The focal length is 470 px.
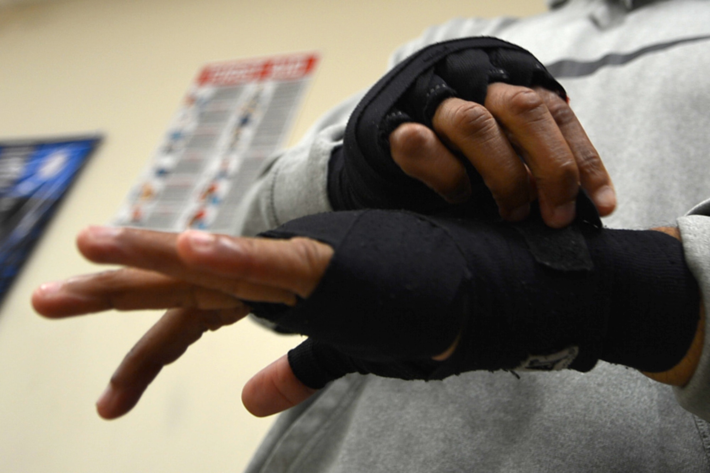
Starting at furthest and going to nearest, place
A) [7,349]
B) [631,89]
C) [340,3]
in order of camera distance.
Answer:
[340,3]
[7,349]
[631,89]

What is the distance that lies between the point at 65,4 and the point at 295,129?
1264 millimetres

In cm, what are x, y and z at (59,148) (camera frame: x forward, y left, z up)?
(136, 86, 26)

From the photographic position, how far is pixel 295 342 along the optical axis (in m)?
0.89

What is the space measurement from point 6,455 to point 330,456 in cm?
82

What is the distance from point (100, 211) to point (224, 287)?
1165 mm

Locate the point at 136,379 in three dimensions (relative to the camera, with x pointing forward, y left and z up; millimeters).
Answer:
(331, 155, -101)

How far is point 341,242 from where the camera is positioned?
27cm

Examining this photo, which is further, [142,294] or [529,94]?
[529,94]

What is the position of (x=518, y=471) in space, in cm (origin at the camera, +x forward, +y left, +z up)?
(40, -14, -20)

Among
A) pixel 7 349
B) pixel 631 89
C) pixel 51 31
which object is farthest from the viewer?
pixel 51 31

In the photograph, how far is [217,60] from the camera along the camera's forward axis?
143cm

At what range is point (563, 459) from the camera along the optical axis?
1.30 feet

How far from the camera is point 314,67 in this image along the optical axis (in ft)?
4.14

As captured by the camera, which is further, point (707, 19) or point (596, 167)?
point (707, 19)

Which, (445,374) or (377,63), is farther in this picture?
(377,63)

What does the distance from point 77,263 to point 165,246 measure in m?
1.11

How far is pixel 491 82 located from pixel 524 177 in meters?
0.09

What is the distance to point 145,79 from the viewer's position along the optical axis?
1.48 meters

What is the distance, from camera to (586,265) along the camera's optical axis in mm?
317

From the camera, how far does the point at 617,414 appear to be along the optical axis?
1.33 ft

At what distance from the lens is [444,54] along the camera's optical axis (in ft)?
1.29

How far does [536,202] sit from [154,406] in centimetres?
82
